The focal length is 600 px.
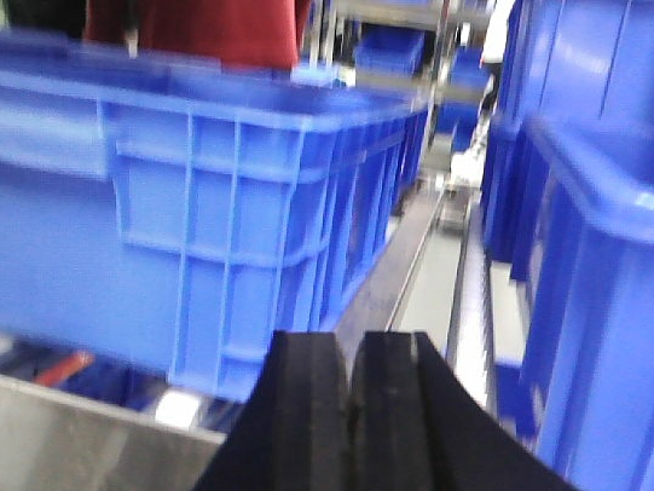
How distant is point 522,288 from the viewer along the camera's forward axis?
56.1cm

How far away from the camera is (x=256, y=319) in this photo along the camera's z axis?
0.337 m

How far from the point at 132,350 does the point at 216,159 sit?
0.426ft

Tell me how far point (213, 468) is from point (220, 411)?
11.42 inches

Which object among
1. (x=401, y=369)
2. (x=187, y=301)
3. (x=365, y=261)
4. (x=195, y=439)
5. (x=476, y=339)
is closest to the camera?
(x=401, y=369)

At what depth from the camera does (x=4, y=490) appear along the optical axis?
1.084 feet

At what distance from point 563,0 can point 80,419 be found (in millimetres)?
602

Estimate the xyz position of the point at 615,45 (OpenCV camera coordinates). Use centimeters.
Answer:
(31.1, -21.6, 63.1)

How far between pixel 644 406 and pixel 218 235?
0.701 ft

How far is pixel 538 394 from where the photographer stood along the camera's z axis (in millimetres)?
361

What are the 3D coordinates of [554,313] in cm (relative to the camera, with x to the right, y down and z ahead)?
(12.8, 3.9, 33.9)

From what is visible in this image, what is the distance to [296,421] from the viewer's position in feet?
0.288

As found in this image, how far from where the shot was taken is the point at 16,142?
0.311 m

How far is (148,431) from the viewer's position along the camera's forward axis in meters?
0.298

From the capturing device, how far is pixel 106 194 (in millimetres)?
328

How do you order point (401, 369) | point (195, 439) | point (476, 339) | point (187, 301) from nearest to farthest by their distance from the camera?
1. point (401, 369)
2. point (195, 439)
3. point (187, 301)
4. point (476, 339)

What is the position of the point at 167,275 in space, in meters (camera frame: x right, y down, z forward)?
(-0.087, 0.016, 0.336)

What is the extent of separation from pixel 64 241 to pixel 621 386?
0.292 m

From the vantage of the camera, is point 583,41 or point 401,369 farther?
point 583,41

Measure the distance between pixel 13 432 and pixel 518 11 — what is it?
2.151 feet

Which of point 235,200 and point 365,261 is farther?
point 365,261

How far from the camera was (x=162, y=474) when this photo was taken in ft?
0.986

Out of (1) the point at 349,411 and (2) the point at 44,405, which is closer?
(1) the point at 349,411
